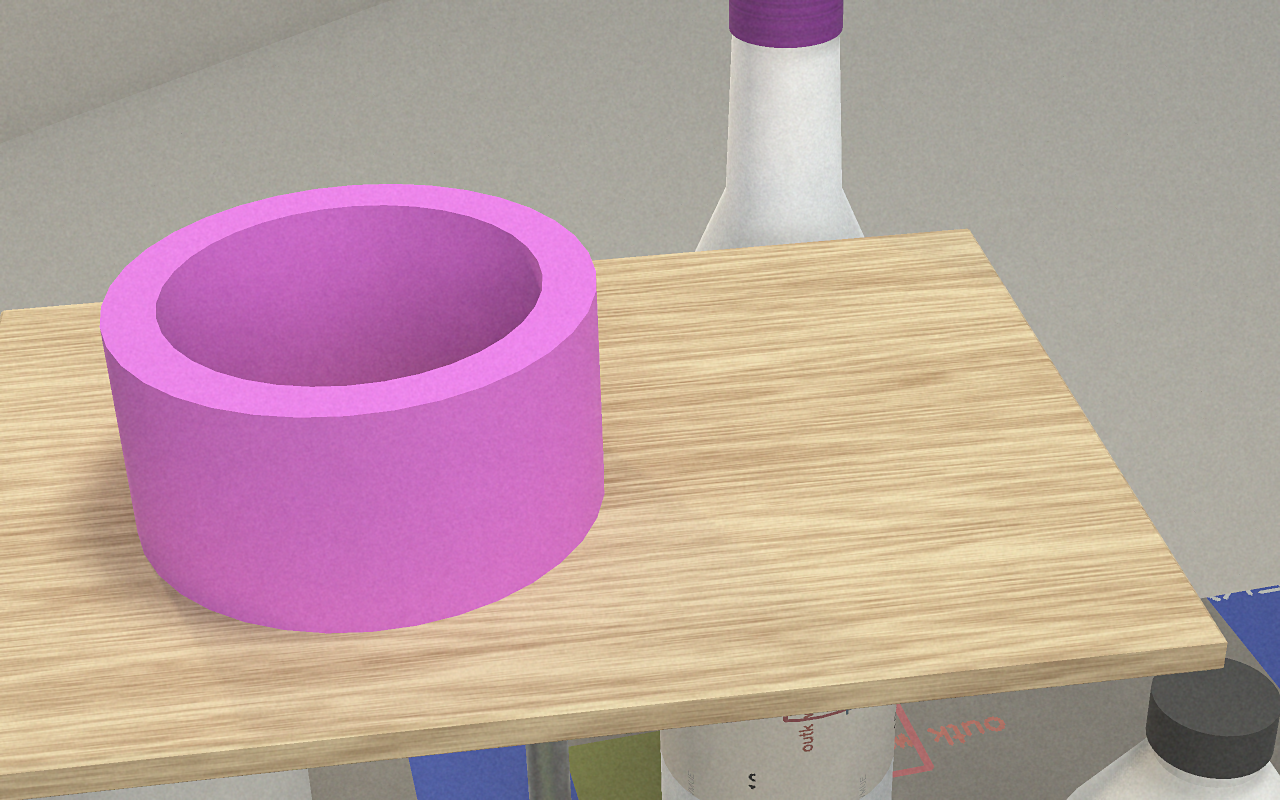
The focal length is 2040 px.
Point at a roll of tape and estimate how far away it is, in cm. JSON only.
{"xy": [368, 459], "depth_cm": 36.8}
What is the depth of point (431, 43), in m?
3.907
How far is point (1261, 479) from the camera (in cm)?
255.3
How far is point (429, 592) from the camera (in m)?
0.386
